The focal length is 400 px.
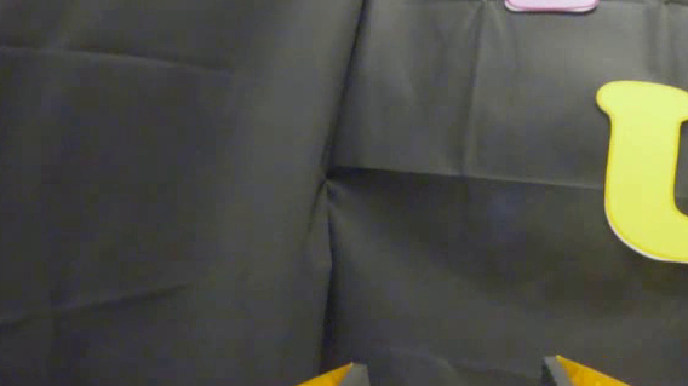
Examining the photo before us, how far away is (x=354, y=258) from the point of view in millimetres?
765

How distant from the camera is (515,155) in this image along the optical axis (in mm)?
611

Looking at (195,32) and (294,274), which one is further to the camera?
(294,274)

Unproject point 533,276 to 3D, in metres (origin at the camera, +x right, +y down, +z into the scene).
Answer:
(0.314, 0.163, 0.579)

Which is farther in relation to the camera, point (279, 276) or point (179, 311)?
point (279, 276)

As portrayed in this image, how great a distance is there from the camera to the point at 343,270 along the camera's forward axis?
778 millimetres

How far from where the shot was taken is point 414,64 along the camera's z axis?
2.397ft

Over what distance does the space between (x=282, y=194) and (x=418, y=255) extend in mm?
284

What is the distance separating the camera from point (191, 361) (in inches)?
23.31

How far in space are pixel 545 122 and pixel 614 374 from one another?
537mm

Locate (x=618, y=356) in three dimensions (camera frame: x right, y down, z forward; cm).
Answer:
(45.0, 33.0, 48.4)

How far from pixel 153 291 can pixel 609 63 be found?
34.99 inches

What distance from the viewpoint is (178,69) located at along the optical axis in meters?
0.579

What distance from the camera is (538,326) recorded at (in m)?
0.568

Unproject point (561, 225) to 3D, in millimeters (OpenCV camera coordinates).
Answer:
(354, 62, 559)

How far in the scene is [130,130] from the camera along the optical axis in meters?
0.539

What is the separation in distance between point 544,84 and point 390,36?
34.9cm

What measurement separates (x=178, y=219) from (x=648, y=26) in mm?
905

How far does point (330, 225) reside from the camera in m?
0.802

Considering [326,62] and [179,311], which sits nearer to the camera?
[179,311]

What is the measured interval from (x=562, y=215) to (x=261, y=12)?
69.4 cm
